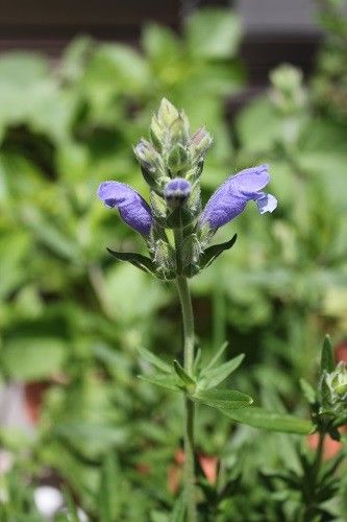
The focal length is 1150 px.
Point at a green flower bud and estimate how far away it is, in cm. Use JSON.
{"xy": [149, 162], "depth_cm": 33.3}
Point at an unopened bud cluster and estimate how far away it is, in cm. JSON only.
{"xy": [181, 197], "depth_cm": 32.2}
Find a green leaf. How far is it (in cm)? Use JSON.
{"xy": [271, 421], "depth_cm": 34.8}
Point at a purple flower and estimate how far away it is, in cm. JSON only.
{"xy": [239, 196], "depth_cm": 34.0}
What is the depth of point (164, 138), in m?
0.33
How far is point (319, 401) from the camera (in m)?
0.35
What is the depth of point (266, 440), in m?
0.48
